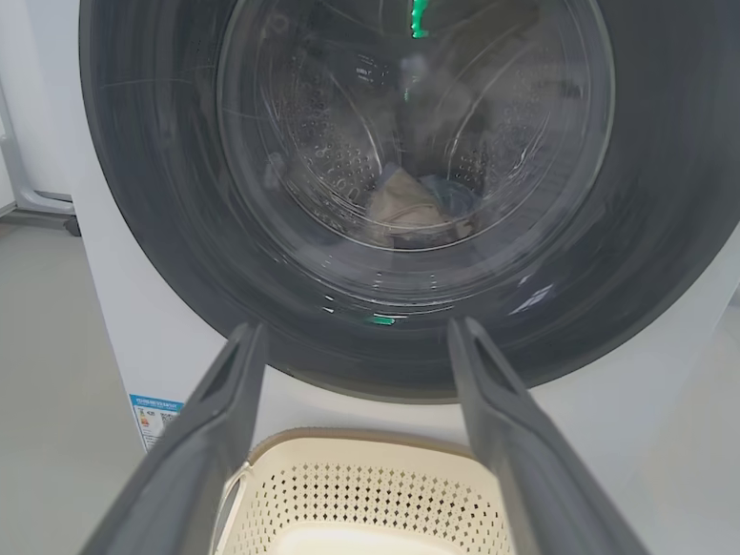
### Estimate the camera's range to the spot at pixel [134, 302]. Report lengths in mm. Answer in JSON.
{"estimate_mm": 445}

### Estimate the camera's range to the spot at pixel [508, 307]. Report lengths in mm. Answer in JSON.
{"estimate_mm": 384}

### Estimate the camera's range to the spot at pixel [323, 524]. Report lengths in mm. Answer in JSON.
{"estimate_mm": 499}

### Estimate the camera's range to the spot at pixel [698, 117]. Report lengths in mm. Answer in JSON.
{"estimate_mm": 296}

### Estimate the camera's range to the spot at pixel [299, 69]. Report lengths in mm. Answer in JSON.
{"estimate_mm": 363}

